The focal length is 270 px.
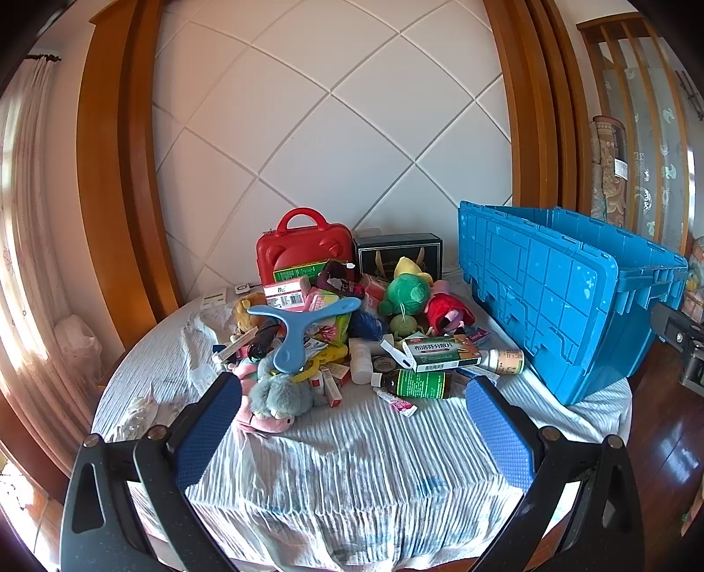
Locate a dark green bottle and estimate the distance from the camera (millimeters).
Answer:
(418, 384), 451 millimeters

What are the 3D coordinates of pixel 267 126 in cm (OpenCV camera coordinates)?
(-30.6, -62.9, 81.9)

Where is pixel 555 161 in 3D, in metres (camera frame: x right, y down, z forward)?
(0.861, -0.570, 0.780)

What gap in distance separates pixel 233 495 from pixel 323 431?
190mm

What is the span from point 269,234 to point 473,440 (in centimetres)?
74.6

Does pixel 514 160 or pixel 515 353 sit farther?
pixel 514 160

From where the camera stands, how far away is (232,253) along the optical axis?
1.008 meters

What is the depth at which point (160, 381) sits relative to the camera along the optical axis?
53.5 centimetres

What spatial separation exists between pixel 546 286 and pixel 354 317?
15.88 inches

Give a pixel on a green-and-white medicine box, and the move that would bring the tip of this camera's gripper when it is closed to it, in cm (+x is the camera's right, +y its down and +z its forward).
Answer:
(440, 354), offset (16.9, 7.2, 35.2)

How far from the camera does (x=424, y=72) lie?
29.81 inches

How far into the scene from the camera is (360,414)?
44.9 cm

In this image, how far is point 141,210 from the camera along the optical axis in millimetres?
775

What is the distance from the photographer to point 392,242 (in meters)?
0.800

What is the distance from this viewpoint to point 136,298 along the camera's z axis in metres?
0.876

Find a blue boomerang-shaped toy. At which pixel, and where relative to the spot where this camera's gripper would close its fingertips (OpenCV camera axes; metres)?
[290, 325], offset (-0.120, 0.021, 0.397)

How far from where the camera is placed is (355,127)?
0.852 m

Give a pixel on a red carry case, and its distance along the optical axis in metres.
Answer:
(304, 246), 0.763 metres

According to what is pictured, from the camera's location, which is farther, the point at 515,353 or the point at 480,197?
the point at 480,197

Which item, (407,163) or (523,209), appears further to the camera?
(407,163)

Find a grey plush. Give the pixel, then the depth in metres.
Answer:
[276,398], 0.372 metres

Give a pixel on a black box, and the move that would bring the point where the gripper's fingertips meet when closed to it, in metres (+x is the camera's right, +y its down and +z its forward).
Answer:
(398, 255), offset (0.146, -0.163, 0.678)

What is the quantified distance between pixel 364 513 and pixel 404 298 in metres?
0.473
